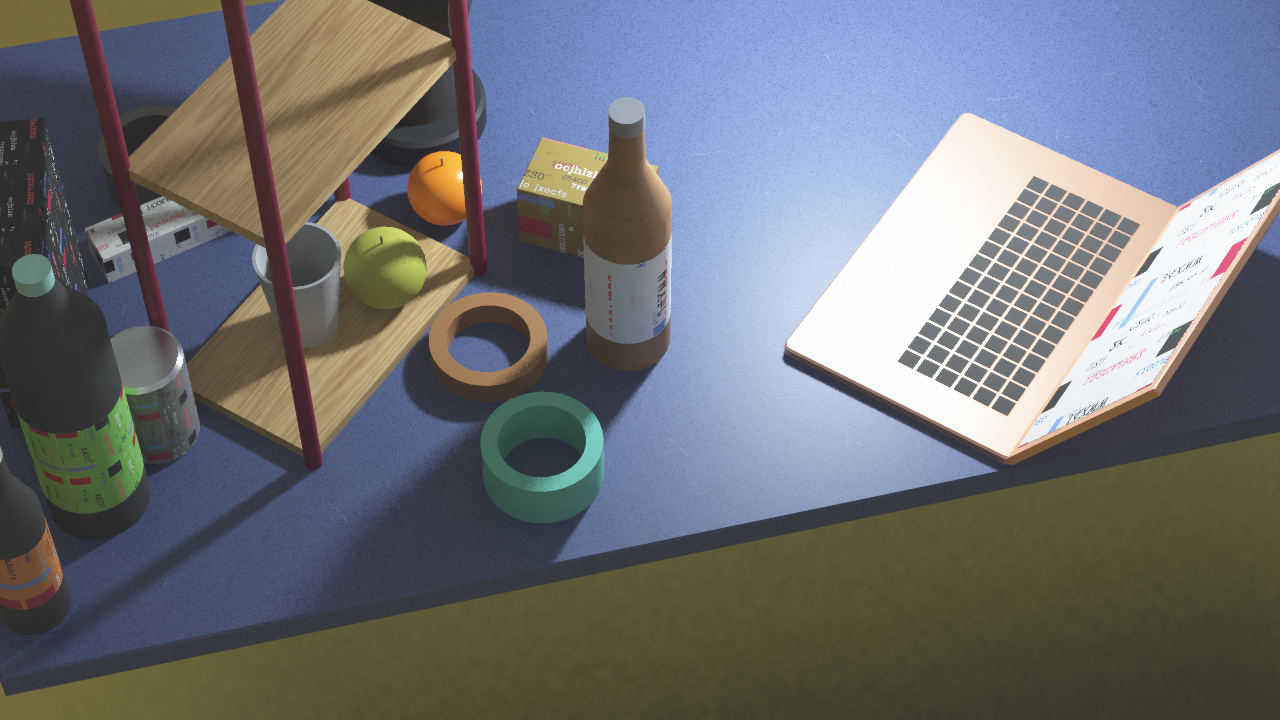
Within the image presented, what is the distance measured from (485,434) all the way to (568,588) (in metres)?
0.705

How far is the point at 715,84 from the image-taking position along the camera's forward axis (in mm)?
2518

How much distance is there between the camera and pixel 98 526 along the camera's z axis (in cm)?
217.9

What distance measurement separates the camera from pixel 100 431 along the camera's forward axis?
6.848ft

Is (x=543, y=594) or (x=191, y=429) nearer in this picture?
(x=191, y=429)

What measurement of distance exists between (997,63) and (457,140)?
54.3 centimetres

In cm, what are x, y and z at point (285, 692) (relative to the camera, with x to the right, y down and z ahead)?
(-38.7, 36.3, 279.7)

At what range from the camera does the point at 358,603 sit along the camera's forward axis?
2155 mm

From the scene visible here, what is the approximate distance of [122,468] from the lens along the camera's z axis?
84.32 inches

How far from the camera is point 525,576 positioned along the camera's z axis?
2182 millimetres

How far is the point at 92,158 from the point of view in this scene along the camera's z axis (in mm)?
2460

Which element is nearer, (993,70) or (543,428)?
(543,428)

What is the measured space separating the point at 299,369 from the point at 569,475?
0.805 feet

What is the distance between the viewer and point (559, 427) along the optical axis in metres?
2.242

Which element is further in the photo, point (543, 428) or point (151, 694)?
point (151, 694)

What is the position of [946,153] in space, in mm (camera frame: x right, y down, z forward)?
(293, -197, 2447)

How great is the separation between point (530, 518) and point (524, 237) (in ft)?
1.030
